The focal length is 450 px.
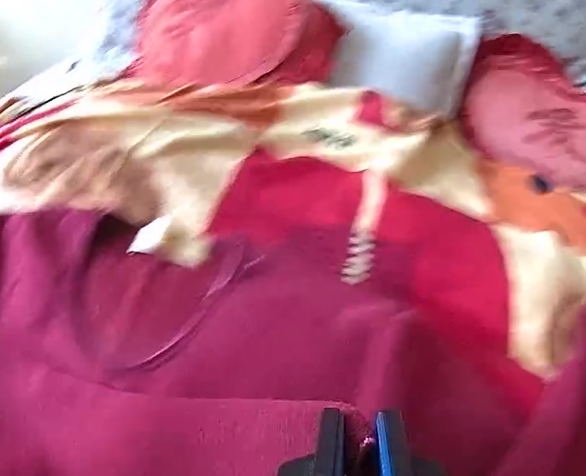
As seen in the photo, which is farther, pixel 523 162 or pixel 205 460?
pixel 523 162

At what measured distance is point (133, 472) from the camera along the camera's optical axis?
0.151 meters

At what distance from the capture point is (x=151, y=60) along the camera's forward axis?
2.454 ft

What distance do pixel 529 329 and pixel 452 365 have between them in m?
0.133

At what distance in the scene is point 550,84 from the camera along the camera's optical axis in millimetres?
732

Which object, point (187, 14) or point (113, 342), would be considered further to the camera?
point (187, 14)

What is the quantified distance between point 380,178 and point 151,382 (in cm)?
29.7

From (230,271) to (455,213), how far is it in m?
0.246

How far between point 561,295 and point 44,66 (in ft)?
5.656

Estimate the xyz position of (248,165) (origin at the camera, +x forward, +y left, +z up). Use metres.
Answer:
(0.441, 0.045, 0.072)

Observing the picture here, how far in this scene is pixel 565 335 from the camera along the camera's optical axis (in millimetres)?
313

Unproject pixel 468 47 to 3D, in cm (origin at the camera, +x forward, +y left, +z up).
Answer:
(73.2, -30.7, 36.4)

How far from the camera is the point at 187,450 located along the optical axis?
0.154m

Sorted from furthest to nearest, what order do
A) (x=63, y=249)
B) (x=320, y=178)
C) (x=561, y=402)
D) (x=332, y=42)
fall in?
(x=332, y=42) → (x=320, y=178) → (x=63, y=249) → (x=561, y=402)

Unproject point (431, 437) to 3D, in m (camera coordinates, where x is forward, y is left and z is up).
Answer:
(0.192, -0.066, -0.095)

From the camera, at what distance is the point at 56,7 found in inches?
49.92

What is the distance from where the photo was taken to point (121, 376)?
224mm

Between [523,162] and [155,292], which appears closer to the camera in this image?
[155,292]

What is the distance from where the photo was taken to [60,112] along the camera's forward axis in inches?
17.58

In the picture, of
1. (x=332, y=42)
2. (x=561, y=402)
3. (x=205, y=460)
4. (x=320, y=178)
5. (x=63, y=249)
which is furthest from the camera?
(x=332, y=42)

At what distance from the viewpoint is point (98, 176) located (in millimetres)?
395

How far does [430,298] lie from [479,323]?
0.146 ft

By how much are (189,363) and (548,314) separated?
28.4cm
